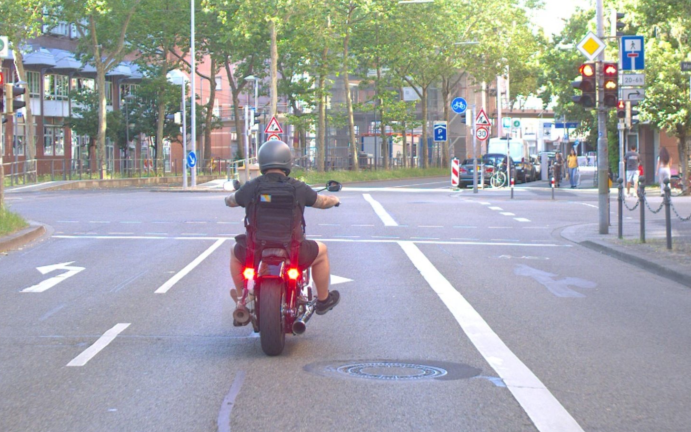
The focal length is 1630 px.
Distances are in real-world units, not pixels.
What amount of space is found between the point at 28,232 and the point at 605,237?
10008 mm

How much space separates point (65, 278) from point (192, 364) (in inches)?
301

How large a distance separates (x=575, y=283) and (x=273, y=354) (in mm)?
8064

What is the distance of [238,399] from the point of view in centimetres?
1021

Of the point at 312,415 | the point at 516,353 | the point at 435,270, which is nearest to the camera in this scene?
the point at 312,415

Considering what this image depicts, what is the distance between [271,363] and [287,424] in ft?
8.09

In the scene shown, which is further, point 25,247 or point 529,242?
point 529,242

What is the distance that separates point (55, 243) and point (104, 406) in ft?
54.3

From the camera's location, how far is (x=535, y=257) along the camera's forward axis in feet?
77.3

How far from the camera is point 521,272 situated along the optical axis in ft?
68.2

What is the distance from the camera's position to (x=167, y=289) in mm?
17614

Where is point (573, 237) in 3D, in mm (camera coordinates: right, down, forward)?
(4068, 380, 29203)

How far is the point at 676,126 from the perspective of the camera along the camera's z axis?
2540 inches

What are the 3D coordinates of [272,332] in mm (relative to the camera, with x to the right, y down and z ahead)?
(-521, 825, 11643)

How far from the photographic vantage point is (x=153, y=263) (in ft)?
71.5

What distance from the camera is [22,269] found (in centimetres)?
2058

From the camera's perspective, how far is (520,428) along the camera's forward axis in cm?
924

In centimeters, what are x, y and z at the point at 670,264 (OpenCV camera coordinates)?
(418, 61, 2100)

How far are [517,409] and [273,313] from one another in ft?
7.84

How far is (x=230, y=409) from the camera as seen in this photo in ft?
32.2

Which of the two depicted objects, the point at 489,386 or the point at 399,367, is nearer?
the point at 489,386

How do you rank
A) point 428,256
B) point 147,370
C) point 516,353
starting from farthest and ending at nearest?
1. point 428,256
2. point 516,353
3. point 147,370

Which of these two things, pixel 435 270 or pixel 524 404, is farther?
pixel 435 270
